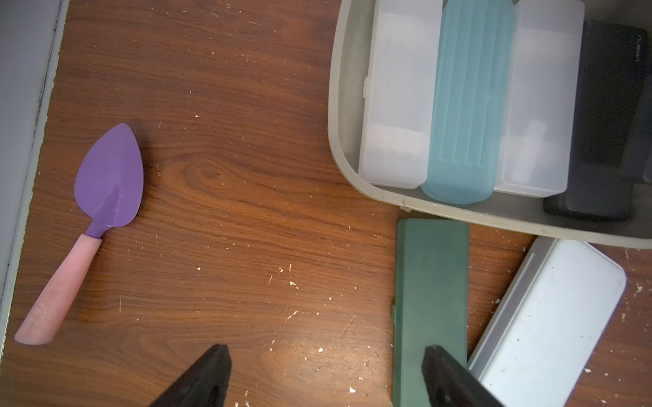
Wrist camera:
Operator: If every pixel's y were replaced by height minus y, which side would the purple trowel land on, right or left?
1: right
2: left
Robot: 2
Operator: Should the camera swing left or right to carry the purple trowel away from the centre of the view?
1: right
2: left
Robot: 1
